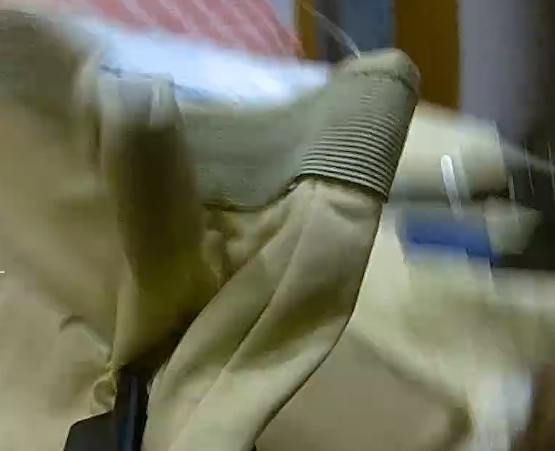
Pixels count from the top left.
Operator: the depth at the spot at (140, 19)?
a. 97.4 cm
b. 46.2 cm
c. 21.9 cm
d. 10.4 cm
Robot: b.
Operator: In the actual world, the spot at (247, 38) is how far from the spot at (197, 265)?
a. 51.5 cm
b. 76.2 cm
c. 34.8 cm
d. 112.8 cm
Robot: a.
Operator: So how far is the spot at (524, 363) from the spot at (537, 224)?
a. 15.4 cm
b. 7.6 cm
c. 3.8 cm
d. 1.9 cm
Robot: b.
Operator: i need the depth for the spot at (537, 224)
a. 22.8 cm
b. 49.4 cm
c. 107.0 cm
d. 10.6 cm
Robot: a.
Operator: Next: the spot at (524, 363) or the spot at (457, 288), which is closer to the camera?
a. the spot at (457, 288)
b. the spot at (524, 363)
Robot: b.
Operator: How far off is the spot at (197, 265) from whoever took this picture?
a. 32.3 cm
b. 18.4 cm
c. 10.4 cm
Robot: c.
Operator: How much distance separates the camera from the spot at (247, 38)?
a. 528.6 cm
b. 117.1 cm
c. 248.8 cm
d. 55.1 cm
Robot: d.
